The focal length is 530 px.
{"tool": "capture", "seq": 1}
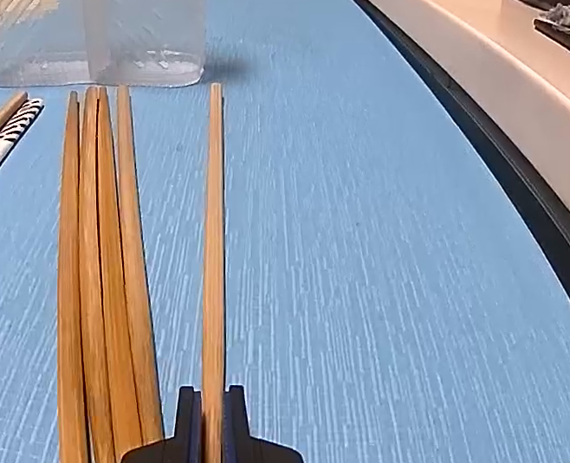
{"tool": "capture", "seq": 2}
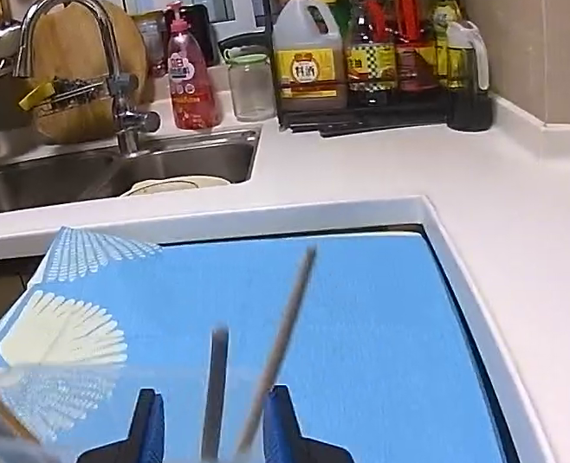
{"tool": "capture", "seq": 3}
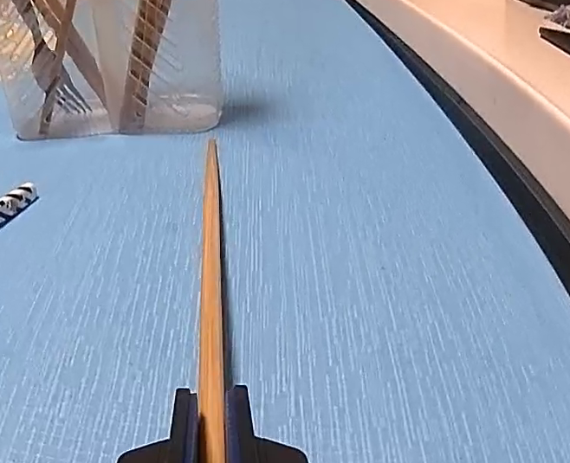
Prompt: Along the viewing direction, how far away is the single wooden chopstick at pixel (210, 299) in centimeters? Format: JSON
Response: {"result_cm": 17.1}

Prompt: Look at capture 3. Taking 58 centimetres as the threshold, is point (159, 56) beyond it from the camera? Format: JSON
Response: {"result": false}

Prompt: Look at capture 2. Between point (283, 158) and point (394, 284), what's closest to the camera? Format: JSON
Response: {"result": "point (394, 284)"}

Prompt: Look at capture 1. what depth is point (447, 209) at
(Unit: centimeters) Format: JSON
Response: {"result_cm": 22.4}

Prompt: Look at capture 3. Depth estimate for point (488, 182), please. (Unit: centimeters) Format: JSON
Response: {"result_cm": 28.1}

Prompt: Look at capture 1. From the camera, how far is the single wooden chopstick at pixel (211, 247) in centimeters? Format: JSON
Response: {"result_cm": 18.0}

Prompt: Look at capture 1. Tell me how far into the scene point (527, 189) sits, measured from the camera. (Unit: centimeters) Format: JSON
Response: {"result_cm": 23.2}

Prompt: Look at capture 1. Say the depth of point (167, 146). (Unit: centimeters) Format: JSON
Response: {"result_cm": 23.8}

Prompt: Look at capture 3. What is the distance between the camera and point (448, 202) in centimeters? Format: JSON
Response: {"result_cm": 26.0}

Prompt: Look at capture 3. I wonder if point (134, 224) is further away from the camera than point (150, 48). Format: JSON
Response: {"result": false}

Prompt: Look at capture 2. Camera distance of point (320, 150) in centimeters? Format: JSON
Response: {"result_cm": 89.6}

